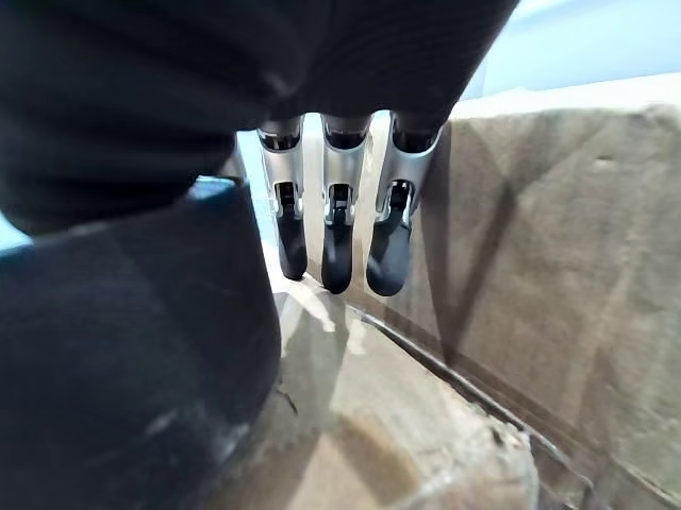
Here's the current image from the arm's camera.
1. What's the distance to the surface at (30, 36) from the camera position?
35 millimetres
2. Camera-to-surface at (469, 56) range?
67 millimetres
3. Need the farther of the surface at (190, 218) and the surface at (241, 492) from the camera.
the surface at (241, 492)
